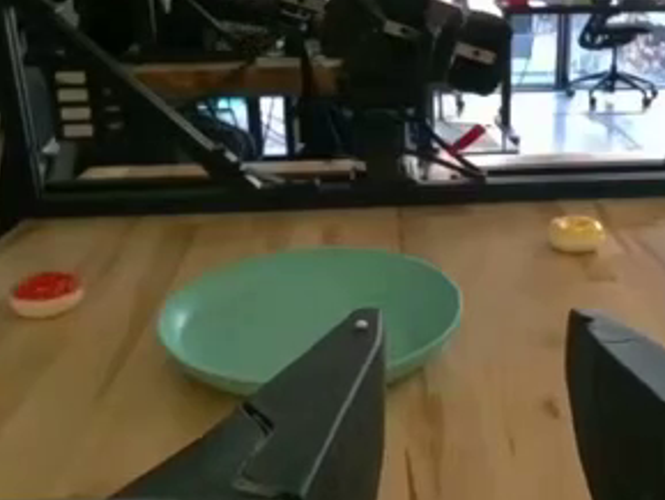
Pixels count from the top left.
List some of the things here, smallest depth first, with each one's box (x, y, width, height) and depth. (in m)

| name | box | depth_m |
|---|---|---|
| green plate | [159, 247, 304, 147] | 0.512 |
| white frosted donut | [9, 272, 74, 46] | 0.543 |
| white frosted donut | [548, 214, 57, 39] | 0.653 |
| black office chair | [566, 0, 92, 111] | 4.554 |

